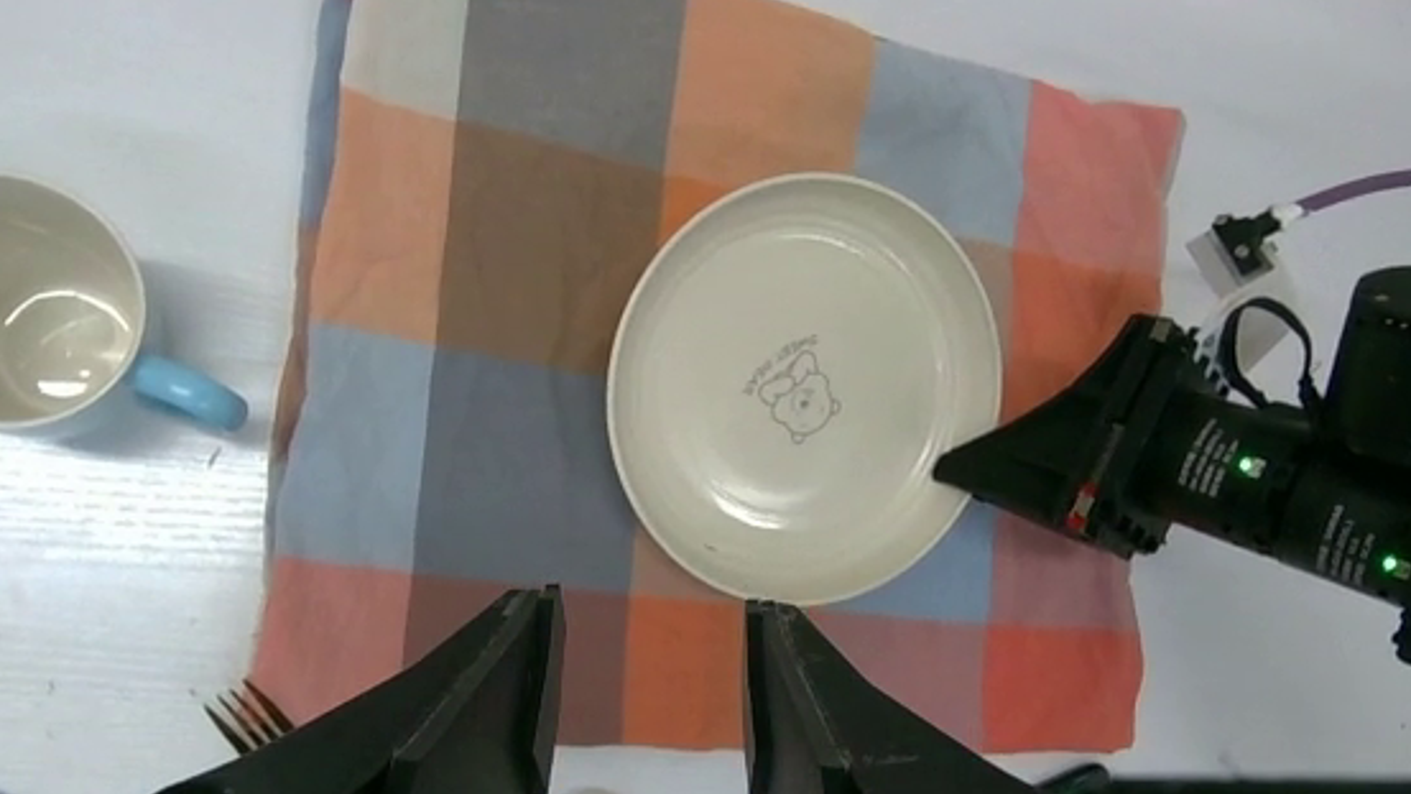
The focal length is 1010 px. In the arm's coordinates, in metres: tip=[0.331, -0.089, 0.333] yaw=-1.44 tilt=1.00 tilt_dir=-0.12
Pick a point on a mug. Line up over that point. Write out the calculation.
Mug: pixel (8, 299)
Spot straight below the gripper: (412, 589)
Offset right in the picture ≈ -0.155 m
Offset up in the picture ≈ 0.109 m
Picture right, in the arm's axes = (cos(yaw), sin(yaw)) = (cos(-1.44), sin(-1.44)) = (0.130, -0.991)
Picture up, in the arm's axes = (-sin(yaw), cos(yaw)) = (0.991, 0.130)
Move = offset right × picture right + offset up × picture up = -0.155 × (0.130, -0.991) + 0.109 × (0.991, 0.130) = (0.088, 0.168) m
New position = tip + move = (0.331, -0.089) + (0.088, 0.168) = (0.419, 0.079) m
Distance to move = √(0.088² + 0.168²) = 0.190 m
Lined up to begin with (within 0.02 m)? 0.190 ≥ 0.02, so no
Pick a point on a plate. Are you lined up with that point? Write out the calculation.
Plate: pixel (807, 338)
Spot straight below the gripper: (412, 589)
Offset right in the picture ≈ 0.189 m
Offset up in the picture ≈ 0.129 m
Picture right, in the arm's axes = (cos(yaw), sin(yaw)) = (cos(-1.44), sin(-1.44)) = (0.130, -0.991)
Picture up, in the arm's axes = (-sin(yaw), cos(yaw)) = (0.991, 0.130)
Move = offset right × picture right + offset up × picture up = 0.189 × (0.130, -0.991) + 0.129 × (0.991, 0.130) = (0.152, -0.171) m
New position = tip + move = (0.331, -0.089) + (0.152, -0.171) = (0.483, -0.260) m
Distance to move = √(0.152² + (-0.171)²) = 0.229 m
Lined up (within 0.02 m)? 0.229 ≥ 0.02, so no
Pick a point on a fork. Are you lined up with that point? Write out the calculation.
Fork: pixel (246, 716)
Spot straight below the gripper: (412, 589)
Offset right in the picture ≈ -0.066 m
Offset up in the picture ≈ -0.053 m
Picture right, in the arm's axes = (cos(yaw), sin(yaw)) = (cos(-1.44), sin(-1.44)) = (0.130, -0.991)
Picture up, in the arm's axes = (-sin(yaw), cos(yaw)) = (0.991, 0.130)
Move = offset right × picture right + offset up × picture up = -0.066 × (0.130, -0.991) + (-0.053) × (0.991, 0.130) = (-0.061, 0.059) m
New position = tip + move = (0.331, -0.089) + (-0.061, 0.059) = (0.270, -0.030) m
Distance to move = √((-0.061)² + 0.059²) = 0.085 m
Lined up (within 0.02 m)? 0.085 ≥ 0.02, so no
